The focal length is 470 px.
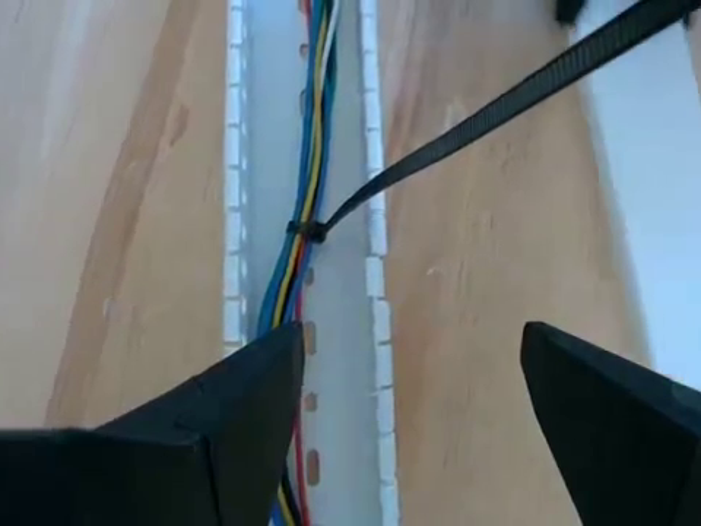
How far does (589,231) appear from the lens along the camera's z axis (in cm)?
21.3

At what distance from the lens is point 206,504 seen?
63 mm

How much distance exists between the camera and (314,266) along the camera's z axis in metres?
0.201

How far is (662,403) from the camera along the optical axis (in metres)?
0.066

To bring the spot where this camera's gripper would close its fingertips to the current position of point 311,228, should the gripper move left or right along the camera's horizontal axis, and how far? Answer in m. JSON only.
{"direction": "left", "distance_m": 0.029}

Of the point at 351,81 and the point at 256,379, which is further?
the point at 351,81

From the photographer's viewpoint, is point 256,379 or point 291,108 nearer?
point 256,379

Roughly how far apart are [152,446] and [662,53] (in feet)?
0.925

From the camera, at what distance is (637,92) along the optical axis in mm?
227

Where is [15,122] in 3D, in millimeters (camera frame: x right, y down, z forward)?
(-141, -59, 201)

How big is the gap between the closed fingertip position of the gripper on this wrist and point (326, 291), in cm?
9.3

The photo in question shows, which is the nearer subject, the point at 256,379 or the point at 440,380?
the point at 256,379

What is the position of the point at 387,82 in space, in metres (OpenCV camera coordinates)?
(0.017, -0.083, 0.217)

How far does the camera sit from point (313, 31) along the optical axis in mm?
218

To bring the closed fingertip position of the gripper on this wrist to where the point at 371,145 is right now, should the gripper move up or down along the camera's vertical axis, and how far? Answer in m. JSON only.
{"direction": "up", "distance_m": 0.071}

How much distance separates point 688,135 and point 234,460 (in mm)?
256

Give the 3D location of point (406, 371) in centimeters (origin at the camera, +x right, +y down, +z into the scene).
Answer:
(2.4, 4.6, 19.7)

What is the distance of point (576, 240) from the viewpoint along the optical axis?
8.35 inches

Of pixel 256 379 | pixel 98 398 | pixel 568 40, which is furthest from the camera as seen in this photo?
pixel 568 40

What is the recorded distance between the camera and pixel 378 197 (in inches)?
7.94

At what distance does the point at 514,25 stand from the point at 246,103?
135 millimetres

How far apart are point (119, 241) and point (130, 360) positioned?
1.91 inches

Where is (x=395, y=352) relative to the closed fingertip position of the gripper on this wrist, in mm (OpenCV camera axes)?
(6, 17, 88)

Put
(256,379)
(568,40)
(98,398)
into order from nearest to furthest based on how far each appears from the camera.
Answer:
(256,379) → (98,398) → (568,40)

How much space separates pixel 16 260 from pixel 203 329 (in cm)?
7.9

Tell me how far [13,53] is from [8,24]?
0.046ft

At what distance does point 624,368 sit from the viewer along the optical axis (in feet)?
0.261
